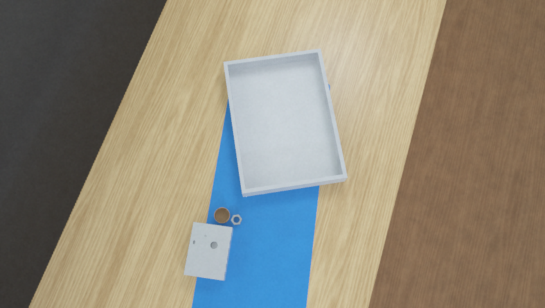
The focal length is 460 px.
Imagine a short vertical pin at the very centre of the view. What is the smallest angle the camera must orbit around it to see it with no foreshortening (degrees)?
74 degrees
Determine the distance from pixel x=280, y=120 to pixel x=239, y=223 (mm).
235 mm
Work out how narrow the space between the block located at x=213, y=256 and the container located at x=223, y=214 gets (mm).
6 mm
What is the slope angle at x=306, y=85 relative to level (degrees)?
0 degrees
